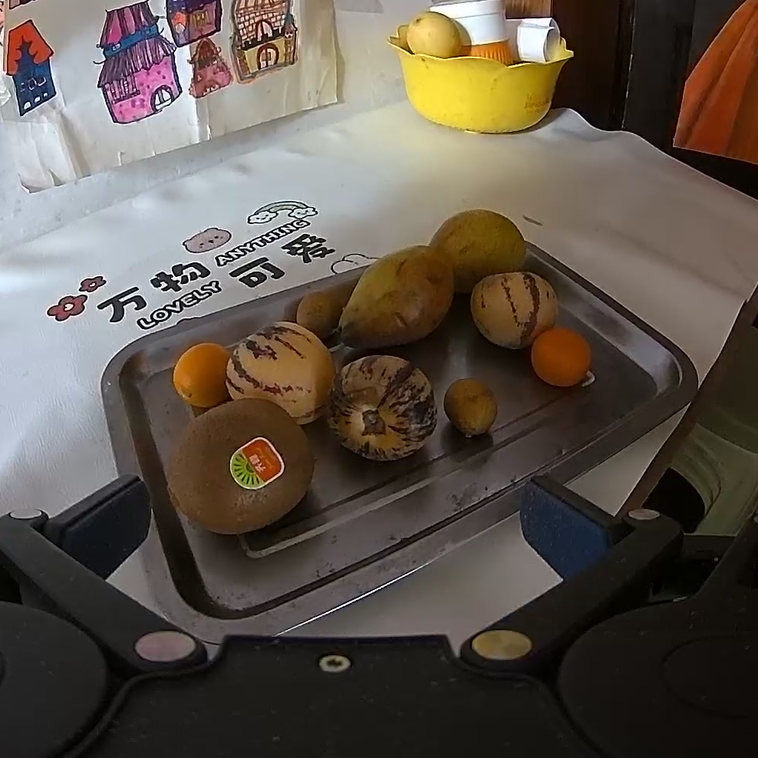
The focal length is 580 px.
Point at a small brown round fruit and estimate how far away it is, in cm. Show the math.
Pixel: (471, 404)
Opposite edges: (449, 385), (491, 427)
Apparent size = sqrt((491 - 449)**2 + (427 - 385)**2) = 59 px
True size ~ 2.9 cm
Depth = focal length * true size / apparent size = 580 * 2.9 / 59 = 28.5 cm
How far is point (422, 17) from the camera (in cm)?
50.6
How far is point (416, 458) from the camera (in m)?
0.274
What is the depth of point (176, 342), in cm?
34.2
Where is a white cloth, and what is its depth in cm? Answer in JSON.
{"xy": [2, 380], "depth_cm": 33.6}
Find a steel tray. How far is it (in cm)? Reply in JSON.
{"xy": [368, 522], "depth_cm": 24.8}
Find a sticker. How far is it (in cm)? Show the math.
Pixel: (258, 463)
Opposite edges: (233, 478), (276, 451)
Apparent size = sqrt((276 - 233)**2 + (478 - 451)**2) = 51 px
True size ~ 2.0 cm
Depth = focal length * true size / apparent size = 580 * 2.0 / 51 = 22.7 cm
